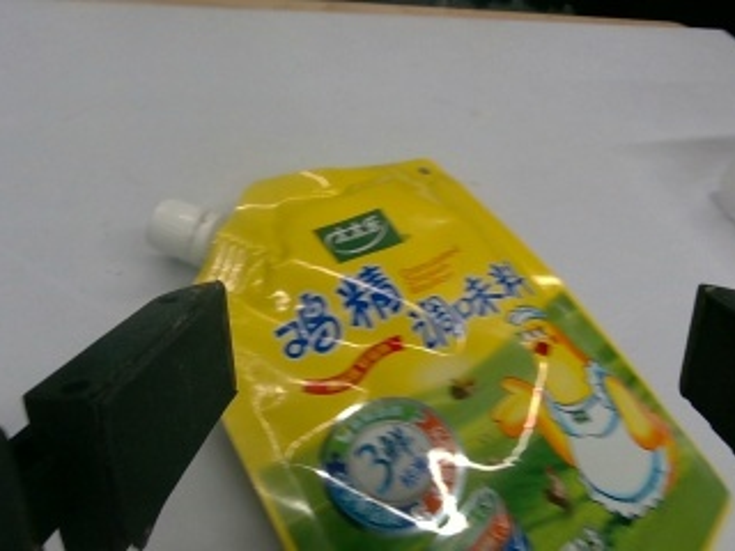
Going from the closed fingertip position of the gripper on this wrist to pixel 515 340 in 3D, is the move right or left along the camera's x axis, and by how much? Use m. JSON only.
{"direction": "right", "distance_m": 0.036}

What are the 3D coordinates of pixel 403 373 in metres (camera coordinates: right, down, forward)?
(0.012, 0.033, 0.170)

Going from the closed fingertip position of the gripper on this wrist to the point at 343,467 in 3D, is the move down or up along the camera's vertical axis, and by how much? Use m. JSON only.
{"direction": "down", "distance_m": 0.049}

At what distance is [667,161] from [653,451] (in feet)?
0.770

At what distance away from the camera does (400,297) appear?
0.618ft

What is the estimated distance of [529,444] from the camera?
0.156 meters

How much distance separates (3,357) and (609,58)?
457 mm

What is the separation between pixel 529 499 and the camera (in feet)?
0.474

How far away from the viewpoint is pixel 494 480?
0.147 meters

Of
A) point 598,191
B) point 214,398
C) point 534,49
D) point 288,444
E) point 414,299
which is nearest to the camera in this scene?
point 214,398

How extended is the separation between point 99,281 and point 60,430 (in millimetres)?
145

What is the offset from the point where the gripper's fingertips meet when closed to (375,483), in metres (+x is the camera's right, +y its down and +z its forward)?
(-0.017, 0.053, 0.033)

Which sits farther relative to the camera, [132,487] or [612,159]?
[612,159]

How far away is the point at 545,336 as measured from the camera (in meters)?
0.186

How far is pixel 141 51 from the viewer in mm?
284

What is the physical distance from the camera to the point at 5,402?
6.30 inches

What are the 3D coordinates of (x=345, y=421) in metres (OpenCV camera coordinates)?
(-0.007, 0.046, 0.158)

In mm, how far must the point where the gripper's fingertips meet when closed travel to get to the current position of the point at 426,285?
83

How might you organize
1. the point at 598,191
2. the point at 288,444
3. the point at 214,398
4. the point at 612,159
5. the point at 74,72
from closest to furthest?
the point at 214,398 → the point at 288,444 → the point at 74,72 → the point at 598,191 → the point at 612,159

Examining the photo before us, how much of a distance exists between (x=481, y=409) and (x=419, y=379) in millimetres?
23

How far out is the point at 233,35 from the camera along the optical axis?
1.025 ft

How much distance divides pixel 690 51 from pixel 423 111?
1.137ft

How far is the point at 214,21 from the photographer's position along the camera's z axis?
318 millimetres

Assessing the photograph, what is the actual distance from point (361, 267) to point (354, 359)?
0.038 meters

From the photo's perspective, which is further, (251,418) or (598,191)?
(598,191)

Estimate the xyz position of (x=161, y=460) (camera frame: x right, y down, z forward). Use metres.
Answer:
(-0.029, 0.026, 0.073)

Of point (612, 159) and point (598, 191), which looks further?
point (612, 159)
